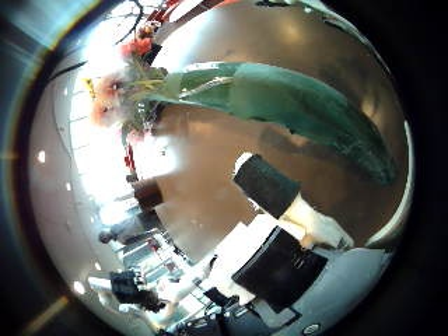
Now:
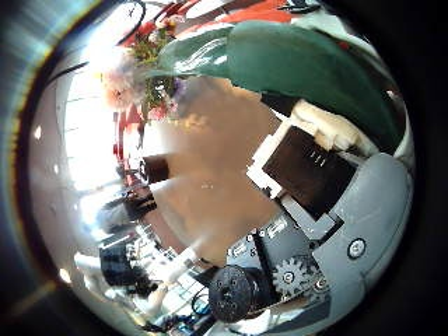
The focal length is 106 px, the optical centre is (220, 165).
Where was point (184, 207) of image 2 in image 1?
[183, 234]
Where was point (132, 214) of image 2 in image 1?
[146, 225]
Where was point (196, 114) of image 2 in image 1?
[169, 133]
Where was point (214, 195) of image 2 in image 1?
[207, 233]
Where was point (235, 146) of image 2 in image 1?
[219, 182]
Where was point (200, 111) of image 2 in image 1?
[172, 129]
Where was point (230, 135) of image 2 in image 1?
[209, 165]
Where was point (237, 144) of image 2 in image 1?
[220, 181]
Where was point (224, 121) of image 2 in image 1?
[199, 143]
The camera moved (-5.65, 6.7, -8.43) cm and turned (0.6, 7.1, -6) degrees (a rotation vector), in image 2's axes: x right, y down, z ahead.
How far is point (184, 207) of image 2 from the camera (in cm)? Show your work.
Same point in image 1: (183, 234)
Lens distortion: too large to triangulate
Depth by eye ~ 39.3 cm
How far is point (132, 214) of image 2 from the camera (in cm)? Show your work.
Same point in image 1: (146, 225)
Lens distortion: too large to triangulate
Depth by eye ~ 130.3 cm
